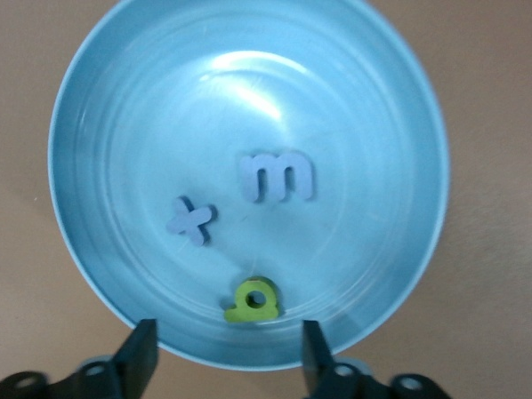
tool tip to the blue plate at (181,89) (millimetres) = 132
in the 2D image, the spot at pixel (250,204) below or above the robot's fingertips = above
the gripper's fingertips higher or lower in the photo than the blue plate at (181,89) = lower
